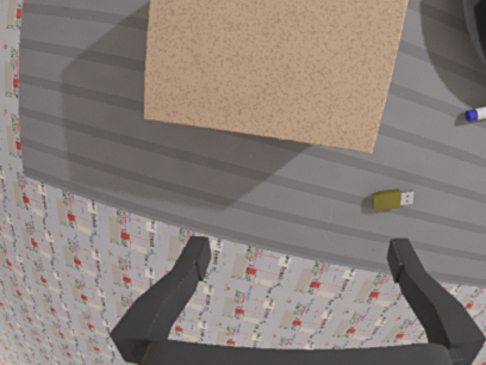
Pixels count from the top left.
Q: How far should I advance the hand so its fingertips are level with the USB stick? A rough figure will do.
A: About 4 in
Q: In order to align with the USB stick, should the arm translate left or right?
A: Right
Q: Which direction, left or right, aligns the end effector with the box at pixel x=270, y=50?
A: Left
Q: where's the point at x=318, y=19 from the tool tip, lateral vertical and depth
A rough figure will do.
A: 0 in to the right / 4 in up / 1 in forward
